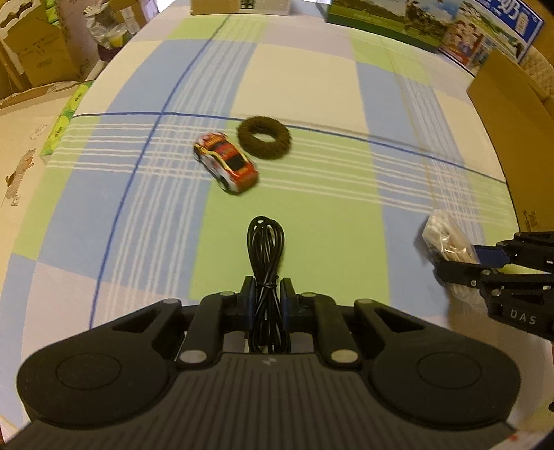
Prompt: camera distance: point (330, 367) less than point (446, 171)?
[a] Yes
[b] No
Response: [a]

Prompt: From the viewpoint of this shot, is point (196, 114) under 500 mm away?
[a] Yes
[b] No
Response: [a]

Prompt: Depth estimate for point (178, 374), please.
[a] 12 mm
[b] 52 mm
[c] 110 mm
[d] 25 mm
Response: [b]

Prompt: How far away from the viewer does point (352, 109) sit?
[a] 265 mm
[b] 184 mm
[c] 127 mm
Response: [a]

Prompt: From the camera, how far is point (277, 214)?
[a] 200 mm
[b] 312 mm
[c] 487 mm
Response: [a]

